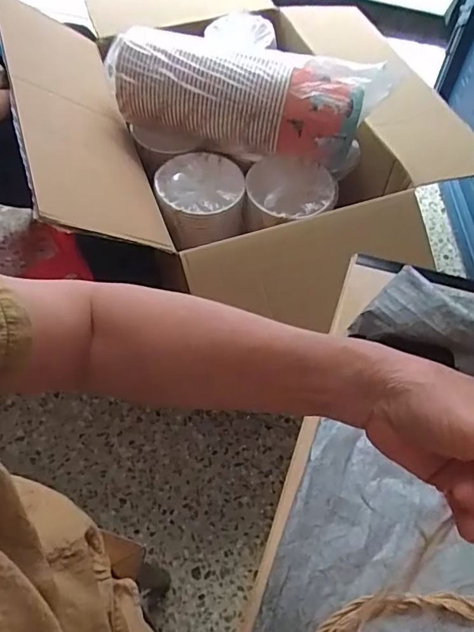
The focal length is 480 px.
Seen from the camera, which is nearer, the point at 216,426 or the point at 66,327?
the point at 66,327

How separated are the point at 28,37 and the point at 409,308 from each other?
1010 millimetres

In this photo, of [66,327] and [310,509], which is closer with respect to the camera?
[66,327]

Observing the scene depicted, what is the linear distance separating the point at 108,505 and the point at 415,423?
908 mm

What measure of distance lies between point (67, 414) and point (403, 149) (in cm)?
95.6

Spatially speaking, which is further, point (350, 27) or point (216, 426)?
point (350, 27)

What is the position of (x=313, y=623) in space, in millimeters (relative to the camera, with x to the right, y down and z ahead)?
(62, 249, 389)

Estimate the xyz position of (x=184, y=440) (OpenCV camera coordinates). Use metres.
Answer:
(-0.119, 0.283, 1.094)

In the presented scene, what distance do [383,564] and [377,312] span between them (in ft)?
0.760

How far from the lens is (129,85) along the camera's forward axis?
2.843 feet

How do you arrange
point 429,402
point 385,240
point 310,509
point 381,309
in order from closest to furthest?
point 429,402
point 310,509
point 381,309
point 385,240

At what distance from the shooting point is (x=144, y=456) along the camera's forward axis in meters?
1.063

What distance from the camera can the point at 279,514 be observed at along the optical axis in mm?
429

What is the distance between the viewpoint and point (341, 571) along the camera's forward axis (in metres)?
0.405

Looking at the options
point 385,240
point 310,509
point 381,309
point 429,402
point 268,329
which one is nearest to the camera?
point 429,402

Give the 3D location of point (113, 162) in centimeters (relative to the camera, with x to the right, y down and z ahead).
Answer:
(-23.2, -28.8, 90.1)

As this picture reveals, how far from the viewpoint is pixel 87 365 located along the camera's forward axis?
331 mm

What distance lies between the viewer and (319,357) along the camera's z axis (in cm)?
30.2

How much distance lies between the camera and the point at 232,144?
913 mm

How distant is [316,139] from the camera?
885mm

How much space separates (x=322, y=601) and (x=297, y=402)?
19.3cm

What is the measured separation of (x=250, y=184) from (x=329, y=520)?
667 millimetres

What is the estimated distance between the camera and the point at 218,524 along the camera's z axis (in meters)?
1.006
